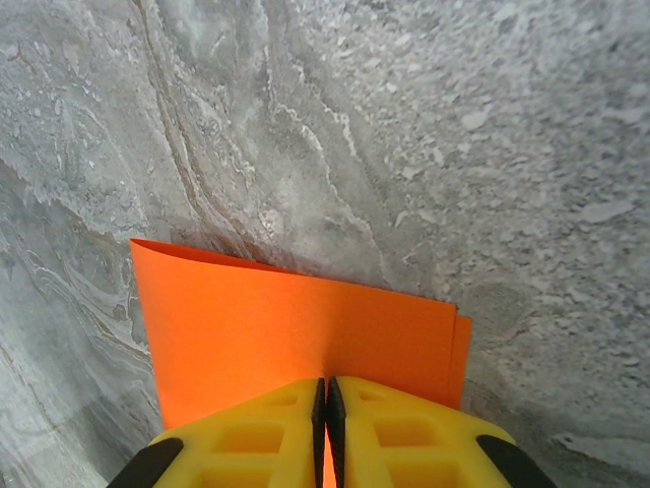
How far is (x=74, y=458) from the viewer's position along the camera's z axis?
0.216m

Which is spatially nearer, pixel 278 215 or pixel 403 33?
pixel 403 33

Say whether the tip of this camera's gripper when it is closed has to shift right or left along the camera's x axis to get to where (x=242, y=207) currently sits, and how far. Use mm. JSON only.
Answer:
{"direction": "left", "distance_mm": 21}

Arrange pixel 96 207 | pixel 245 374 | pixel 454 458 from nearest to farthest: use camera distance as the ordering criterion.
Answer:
1. pixel 454 458
2. pixel 245 374
3. pixel 96 207

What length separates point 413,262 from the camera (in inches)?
2.94

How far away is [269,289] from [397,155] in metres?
0.047

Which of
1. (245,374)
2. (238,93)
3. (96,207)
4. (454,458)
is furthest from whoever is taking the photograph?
(96,207)

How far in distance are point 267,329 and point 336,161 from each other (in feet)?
0.158

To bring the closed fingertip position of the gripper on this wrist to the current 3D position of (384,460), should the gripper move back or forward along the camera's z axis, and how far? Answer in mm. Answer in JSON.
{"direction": "back", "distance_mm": 36}

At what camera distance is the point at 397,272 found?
77 mm

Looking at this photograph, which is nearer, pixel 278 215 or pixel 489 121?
pixel 489 121

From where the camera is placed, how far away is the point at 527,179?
0.061m

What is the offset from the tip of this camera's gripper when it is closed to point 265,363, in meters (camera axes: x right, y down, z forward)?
(-0.017, -0.004, 0.012)

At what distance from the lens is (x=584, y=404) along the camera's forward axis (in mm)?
64

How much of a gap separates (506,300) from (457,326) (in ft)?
0.034

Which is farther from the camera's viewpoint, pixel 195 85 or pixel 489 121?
pixel 195 85

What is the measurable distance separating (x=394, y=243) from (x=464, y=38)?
36mm

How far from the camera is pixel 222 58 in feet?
0.289

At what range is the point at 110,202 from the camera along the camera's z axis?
0.130 meters

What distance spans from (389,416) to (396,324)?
0.058 ft

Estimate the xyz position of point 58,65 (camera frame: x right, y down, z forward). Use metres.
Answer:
(-0.087, -0.058, 0.127)

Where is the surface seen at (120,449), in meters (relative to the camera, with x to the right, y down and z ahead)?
(-0.093, 0.092, 0.176)

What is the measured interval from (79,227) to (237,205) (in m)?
0.085

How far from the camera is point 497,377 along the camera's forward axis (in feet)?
0.233

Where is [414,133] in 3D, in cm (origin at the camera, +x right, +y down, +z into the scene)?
(1.5, -1.9, 6.9)

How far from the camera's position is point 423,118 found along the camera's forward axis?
0.067 meters

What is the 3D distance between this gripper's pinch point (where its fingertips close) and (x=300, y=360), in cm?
1.1
